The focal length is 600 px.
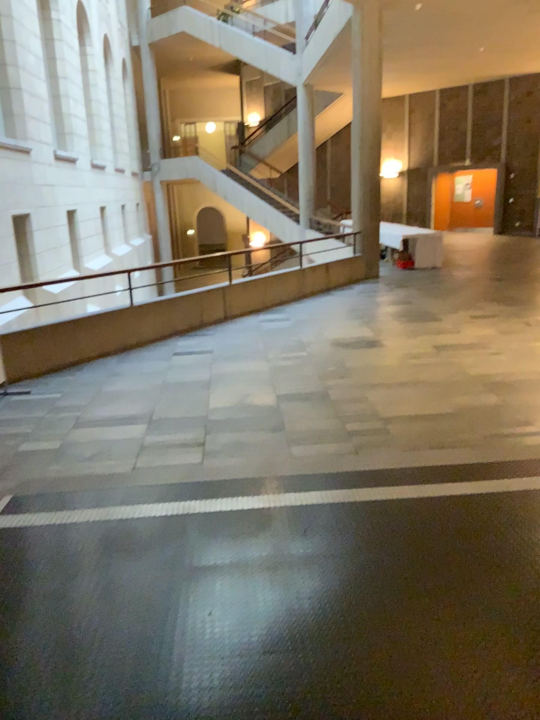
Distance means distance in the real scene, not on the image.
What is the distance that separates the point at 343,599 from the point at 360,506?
2.79 feet

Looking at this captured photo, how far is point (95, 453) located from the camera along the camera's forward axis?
4.21 metres

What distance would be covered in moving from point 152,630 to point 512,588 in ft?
4.80

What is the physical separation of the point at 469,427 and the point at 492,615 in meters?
2.17

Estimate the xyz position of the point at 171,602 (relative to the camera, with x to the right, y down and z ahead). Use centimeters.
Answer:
(-40, 104, 249)

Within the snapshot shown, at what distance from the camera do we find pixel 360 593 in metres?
2.49

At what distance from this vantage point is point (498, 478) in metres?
3.53

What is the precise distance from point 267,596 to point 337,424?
2124 millimetres

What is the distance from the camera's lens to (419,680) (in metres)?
2.00

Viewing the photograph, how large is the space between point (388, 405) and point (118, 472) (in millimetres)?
2188

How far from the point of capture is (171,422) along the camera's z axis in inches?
184

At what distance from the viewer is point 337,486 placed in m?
3.52

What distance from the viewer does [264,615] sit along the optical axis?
2371 mm

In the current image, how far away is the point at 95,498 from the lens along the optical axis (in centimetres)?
350

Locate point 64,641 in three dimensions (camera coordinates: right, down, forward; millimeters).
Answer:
(-778, 1101, 2283)

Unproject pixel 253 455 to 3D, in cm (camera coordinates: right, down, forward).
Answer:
(-11, 70, 406)

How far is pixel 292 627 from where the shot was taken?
2299 millimetres

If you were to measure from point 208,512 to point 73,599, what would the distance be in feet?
2.95
